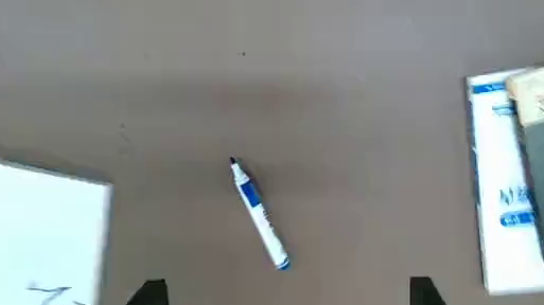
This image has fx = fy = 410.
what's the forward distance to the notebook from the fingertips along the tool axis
294 millimetres
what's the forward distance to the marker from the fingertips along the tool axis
279 millimetres
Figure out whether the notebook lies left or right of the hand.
left
